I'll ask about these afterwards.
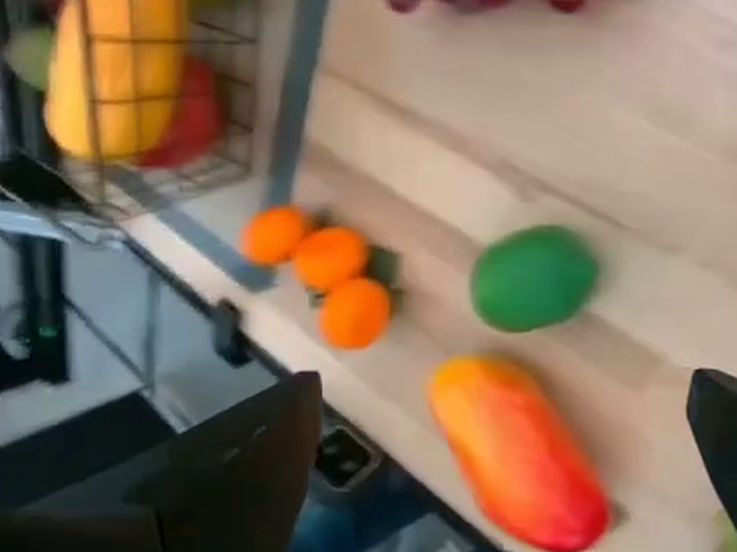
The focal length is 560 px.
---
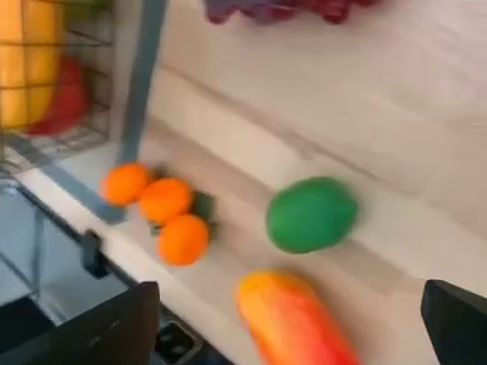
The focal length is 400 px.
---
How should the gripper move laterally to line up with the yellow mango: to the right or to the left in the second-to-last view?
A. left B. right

A

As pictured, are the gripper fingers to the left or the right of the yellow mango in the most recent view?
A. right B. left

A

